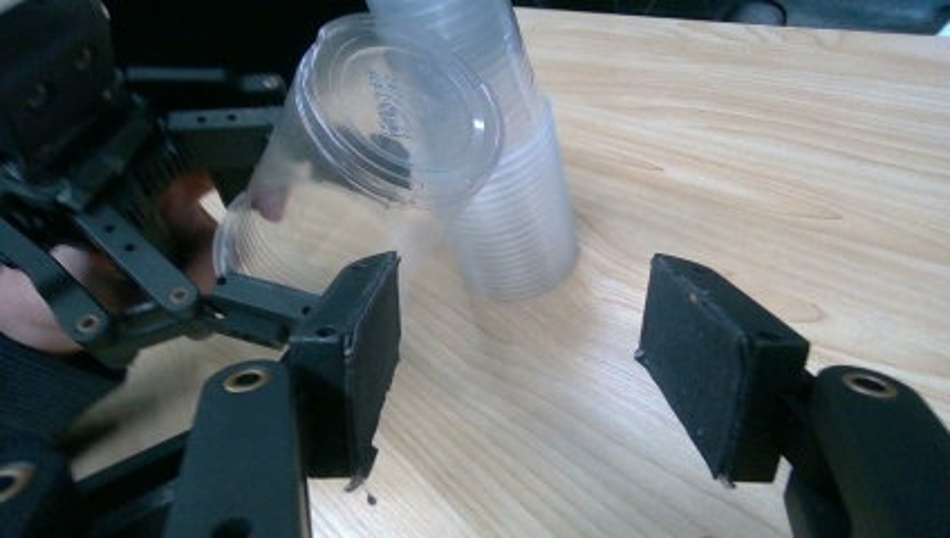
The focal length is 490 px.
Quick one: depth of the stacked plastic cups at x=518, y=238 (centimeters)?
23.6
